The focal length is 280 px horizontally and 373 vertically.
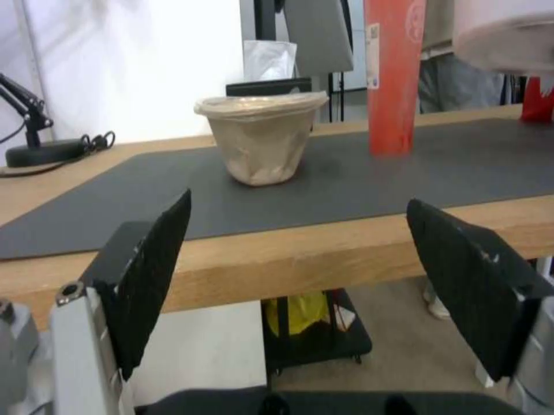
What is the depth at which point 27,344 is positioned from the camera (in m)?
0.070

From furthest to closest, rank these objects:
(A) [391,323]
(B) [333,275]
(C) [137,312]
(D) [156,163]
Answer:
1. (A) [391,323]
2. (D) [156,163]
3. (B) [333,275]
4. (C) [137,312]

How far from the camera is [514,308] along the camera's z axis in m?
0.074

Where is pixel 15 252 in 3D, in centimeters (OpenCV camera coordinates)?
(-20.1, 2.5, 21.5)

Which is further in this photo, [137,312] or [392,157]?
[392,157]

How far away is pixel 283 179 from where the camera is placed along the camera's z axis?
0.308 meters

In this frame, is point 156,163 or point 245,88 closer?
point 156,163

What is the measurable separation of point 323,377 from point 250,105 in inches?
41.89

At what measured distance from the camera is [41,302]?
0.580 feet

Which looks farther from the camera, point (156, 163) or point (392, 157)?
point (156, 163)

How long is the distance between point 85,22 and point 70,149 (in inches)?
12.11

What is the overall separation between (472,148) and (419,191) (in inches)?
7.47

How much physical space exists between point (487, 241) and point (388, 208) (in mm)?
144

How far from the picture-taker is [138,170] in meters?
0.426

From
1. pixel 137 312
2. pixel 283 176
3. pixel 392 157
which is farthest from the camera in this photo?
pixel 392 157

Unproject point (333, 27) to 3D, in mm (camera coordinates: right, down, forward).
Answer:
(348, -818, 1686)

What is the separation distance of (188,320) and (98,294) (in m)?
0.956

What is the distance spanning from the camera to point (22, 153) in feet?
1.846

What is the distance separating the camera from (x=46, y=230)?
24.7cm

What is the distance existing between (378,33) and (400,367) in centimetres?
108.5

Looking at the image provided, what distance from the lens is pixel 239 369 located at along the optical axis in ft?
3.335

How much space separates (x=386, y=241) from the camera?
191mm

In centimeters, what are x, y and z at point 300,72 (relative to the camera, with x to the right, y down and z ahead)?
(18.0, -74.2, 203.4)
